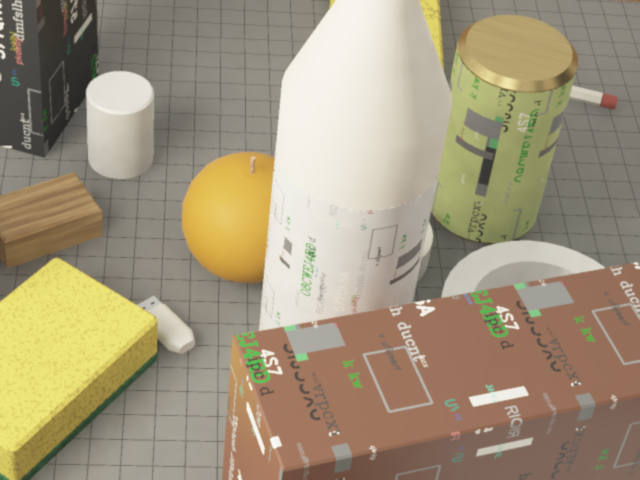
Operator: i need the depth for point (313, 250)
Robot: 26.4 inches
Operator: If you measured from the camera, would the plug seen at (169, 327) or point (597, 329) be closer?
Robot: point (597, 329)
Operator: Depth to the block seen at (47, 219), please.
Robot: 31.6 inches
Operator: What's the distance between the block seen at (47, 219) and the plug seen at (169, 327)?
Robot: 3.8 inches
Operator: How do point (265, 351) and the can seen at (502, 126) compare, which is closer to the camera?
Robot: point (265, 351)
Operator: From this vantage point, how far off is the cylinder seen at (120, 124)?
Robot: 32.8 inches
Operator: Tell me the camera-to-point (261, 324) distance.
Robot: 29.4 inches
